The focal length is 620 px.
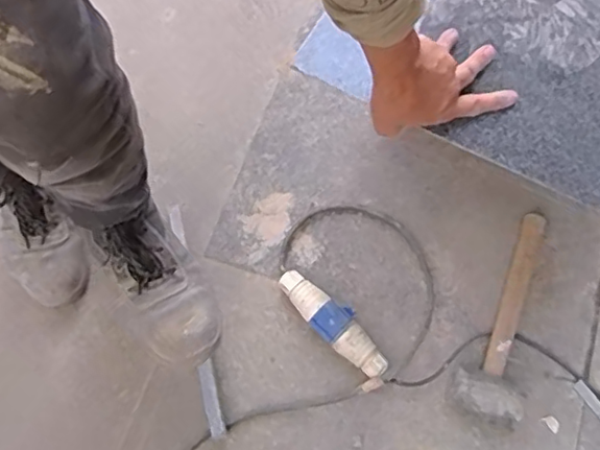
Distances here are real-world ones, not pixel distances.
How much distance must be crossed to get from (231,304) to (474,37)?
0.51m

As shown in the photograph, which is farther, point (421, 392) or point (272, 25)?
point (272, 25)

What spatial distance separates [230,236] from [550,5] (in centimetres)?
55.1

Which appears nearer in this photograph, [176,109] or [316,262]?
[316,262]

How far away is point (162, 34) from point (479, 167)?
0.62 m

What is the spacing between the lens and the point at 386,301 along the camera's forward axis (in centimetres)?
94.7

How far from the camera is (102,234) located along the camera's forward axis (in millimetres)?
727

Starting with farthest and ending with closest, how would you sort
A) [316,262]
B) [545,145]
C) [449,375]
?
[316,262] > [449,375] > [545,145]

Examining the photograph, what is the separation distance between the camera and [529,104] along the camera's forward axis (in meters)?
0.68

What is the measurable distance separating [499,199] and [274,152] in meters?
0.39

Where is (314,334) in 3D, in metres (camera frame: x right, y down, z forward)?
(0.022, 0.165, 0.924)

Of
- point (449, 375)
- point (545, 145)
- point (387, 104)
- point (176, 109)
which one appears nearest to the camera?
point (387, 104)

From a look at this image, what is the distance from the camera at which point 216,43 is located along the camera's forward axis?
113.8 cm

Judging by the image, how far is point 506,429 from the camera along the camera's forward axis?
85.1cm

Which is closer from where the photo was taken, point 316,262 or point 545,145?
point 545,145

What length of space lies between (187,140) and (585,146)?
637mm

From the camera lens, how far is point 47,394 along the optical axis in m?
0.89

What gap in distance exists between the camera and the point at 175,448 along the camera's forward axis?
2.772 feet

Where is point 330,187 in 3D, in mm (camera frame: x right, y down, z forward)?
(50, -62, 1020)

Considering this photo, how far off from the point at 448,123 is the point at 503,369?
1.313ft

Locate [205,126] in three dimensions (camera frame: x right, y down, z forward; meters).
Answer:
(-0.163, -0.168, 1.064)

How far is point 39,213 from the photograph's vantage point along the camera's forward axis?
876mm

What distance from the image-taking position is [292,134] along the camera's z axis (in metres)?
1.06
